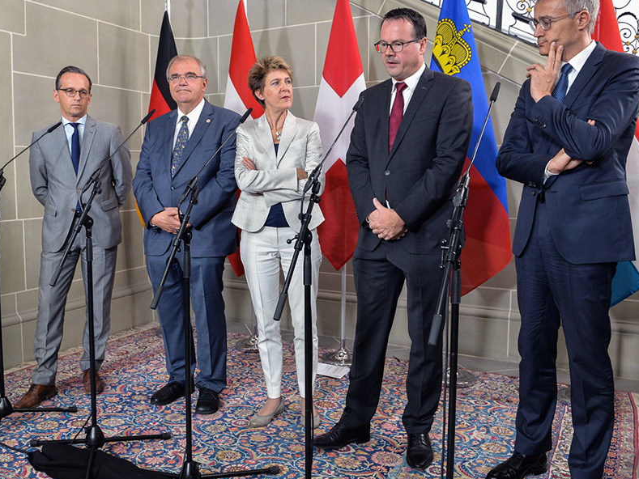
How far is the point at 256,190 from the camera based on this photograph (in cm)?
306

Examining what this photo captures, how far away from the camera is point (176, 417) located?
3232 millimetres

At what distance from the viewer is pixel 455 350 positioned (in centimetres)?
184

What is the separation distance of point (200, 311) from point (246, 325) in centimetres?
183

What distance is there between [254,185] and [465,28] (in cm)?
170

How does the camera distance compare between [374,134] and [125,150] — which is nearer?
[374,134]

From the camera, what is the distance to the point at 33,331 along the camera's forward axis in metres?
4.22

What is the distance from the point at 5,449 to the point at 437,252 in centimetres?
217

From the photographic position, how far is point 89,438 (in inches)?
103

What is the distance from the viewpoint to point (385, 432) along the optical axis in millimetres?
3070

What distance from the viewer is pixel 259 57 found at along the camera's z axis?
4970 millimetres

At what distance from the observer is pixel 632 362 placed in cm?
390

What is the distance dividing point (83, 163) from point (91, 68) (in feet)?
4.97

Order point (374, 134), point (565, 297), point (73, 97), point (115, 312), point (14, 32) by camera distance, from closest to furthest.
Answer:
point (565, 297) < point (374, 134) < point (73, 97) < point (14, 32) < point (115, 312)

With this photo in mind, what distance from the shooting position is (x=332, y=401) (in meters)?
3.49

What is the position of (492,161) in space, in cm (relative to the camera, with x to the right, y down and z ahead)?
(103, -46, 373)

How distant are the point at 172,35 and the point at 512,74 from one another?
8.29 feet

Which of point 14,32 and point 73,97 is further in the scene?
point 14,32

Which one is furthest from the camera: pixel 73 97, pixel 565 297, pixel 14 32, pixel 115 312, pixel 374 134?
pixel 115 312

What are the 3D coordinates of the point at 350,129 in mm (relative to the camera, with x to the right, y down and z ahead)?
(197, -702, 4005)

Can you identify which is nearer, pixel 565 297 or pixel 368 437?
pixel 565 297

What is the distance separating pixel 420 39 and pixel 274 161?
93 cm

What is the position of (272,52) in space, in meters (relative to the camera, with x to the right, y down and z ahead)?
(-0.37, -1.47, 4.91)
